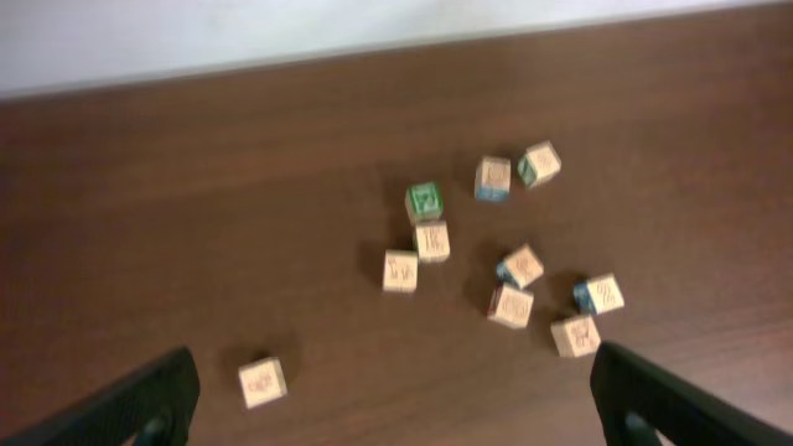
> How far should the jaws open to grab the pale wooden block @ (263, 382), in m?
0.03 metres
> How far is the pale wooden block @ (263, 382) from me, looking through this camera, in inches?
13 inches
